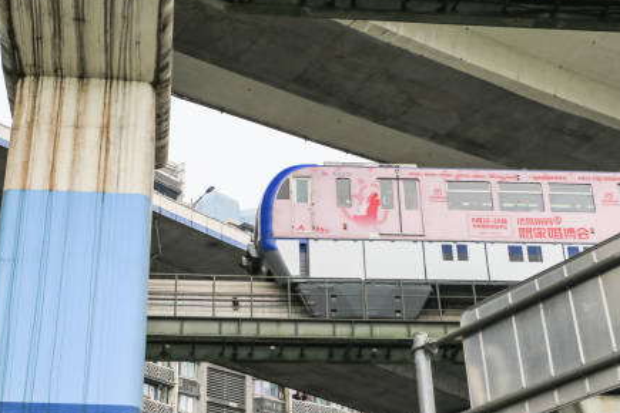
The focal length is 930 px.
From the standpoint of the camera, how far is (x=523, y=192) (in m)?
31.5

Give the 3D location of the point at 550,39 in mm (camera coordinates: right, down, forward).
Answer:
(9973, -6934, 38426)

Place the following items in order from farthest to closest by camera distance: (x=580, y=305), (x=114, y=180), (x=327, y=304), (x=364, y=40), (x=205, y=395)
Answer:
(x=205, y=395) → (x=364, y=40) → (x=327, y=304) → (x=114, y=180) → (x=580, y=305)

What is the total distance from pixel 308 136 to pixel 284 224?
49.3 ft

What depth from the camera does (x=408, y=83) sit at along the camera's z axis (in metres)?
39.1

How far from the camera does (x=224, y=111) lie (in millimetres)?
42876

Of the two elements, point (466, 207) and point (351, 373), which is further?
point (351, 373)

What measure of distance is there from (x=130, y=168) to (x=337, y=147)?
30.7m

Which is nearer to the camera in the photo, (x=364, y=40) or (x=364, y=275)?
(x=364, y=275)

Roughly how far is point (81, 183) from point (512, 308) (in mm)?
7259

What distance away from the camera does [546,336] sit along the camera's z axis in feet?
33.0

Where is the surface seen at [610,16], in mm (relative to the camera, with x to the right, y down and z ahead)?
(6505, -4116, 20087)

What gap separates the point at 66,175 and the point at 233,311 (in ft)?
50.3

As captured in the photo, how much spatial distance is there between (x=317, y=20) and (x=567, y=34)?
422 inches

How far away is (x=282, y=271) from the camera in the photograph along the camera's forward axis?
29.2 m

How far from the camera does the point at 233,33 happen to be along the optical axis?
3709cm

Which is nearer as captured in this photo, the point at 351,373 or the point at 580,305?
the point at 580,305

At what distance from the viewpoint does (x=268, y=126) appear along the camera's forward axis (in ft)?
144

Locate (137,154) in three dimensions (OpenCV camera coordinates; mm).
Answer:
(-2745, -828, 14713)

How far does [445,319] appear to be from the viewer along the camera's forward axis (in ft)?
95.4

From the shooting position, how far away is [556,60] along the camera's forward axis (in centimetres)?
3961

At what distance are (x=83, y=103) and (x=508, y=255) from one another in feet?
62.4

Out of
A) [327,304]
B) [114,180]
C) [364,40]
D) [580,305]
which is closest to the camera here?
[580,305]
